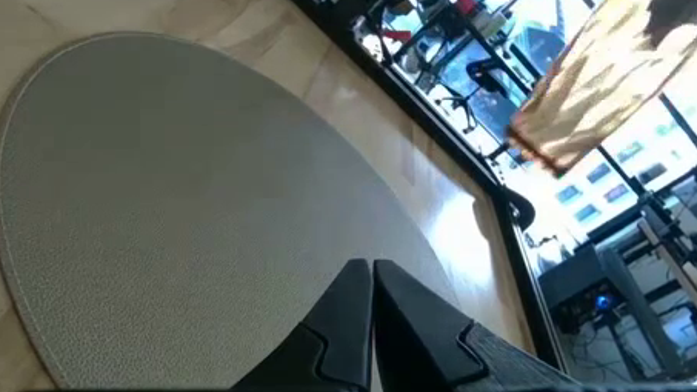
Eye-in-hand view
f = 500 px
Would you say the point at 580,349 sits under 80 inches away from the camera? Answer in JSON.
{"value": false}

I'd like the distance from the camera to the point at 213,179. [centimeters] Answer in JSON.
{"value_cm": 31.4}

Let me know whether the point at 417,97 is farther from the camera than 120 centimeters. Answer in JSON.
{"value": false}

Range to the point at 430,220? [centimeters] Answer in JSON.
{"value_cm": 54.6}

